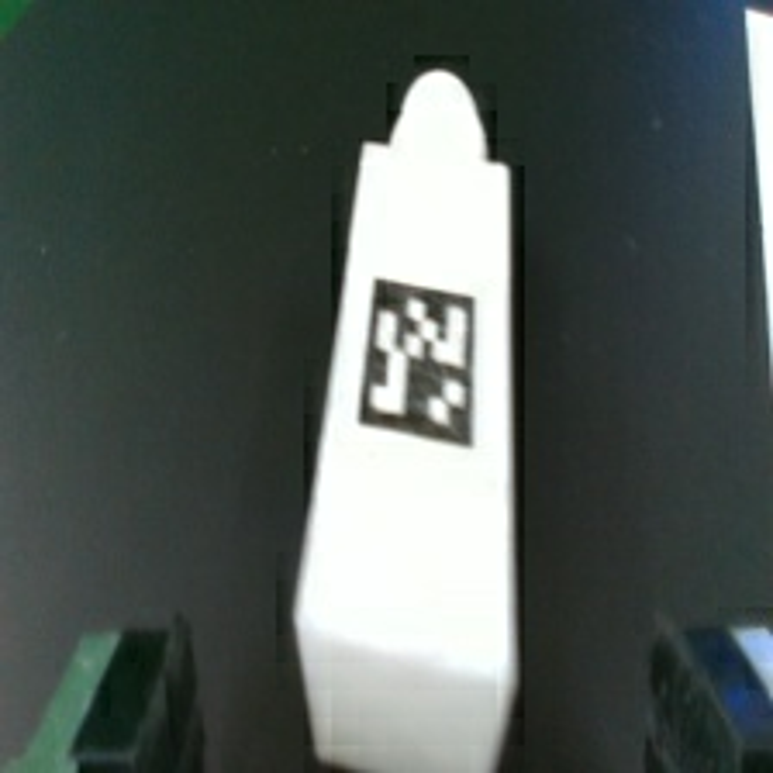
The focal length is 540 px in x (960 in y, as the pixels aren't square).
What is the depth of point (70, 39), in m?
0.18
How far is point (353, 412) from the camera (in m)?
0.09
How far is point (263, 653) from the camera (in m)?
0.11
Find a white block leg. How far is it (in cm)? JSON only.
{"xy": [415, 415], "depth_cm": 9.1}
